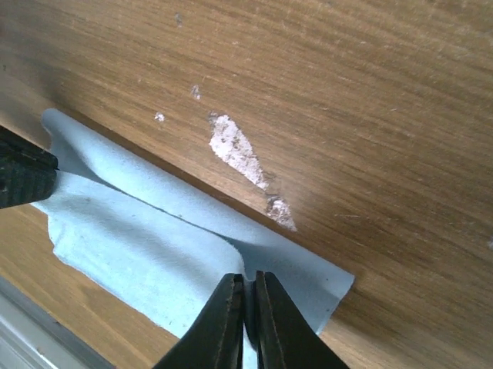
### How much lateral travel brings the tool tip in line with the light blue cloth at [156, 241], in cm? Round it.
4 cm left

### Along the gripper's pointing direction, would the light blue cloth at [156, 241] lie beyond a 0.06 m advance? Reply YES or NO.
NO

